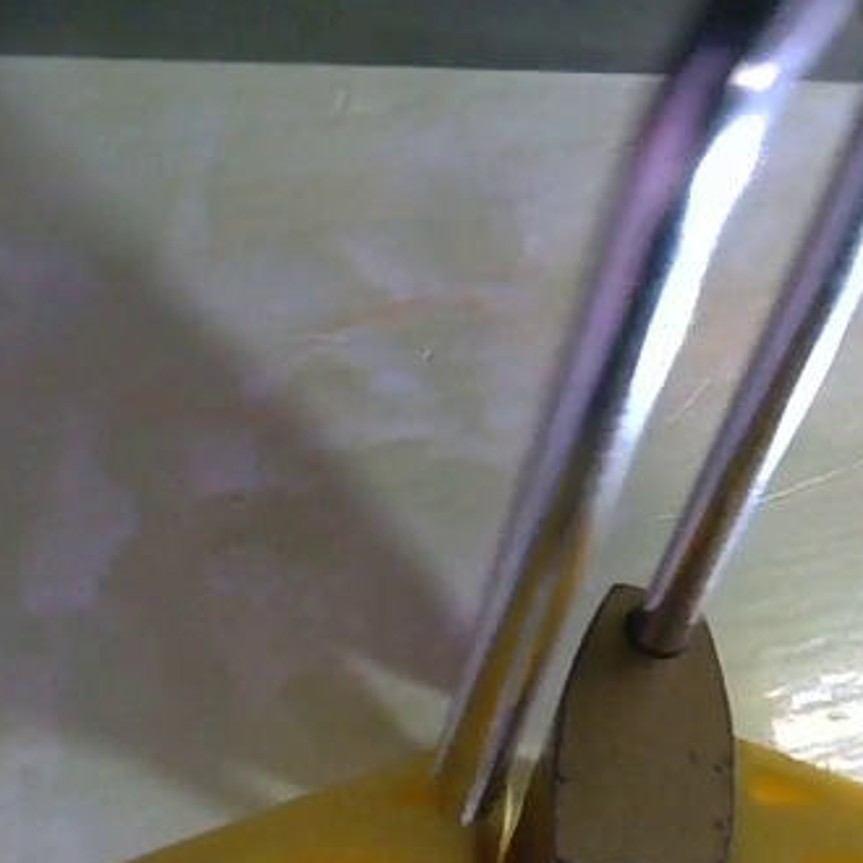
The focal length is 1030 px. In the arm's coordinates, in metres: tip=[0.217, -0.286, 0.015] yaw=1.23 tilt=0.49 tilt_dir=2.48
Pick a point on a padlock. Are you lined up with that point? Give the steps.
Padlock: pixel (634, 798)
Going straight down, the gripper lands at: (592, 728)
Offset right in the image ≈ -0.002 m
Offset up in the image ≈ 0.005 m (measured parallel to the ground, though from here the point appears below the landing spot)
Image right, in the arm's axes = (cos(yaw), sin(yaw)) = (cos(1.23), sin(1.23)) = (0.334, 0.942)
Image up, in the arm's axes = (-sin(yaw), cos(yaw)) = (-0.942, 0.334)
Move = offset right × image right + offset up × image up = -0.002 × (0.334, 0.942) + 0.005 × (-0.942, 0.334) = (-0.005, 0.000) m
New position = tip + move = (0.217, -0.286) + (-0.005, 0.000) = (0.212, -0.286) m
Distance to move = √((-0.005)² + 0.000²) = 0.005 m
Lined up (within 0.02 m)? 0.005 < 0.02, so yes
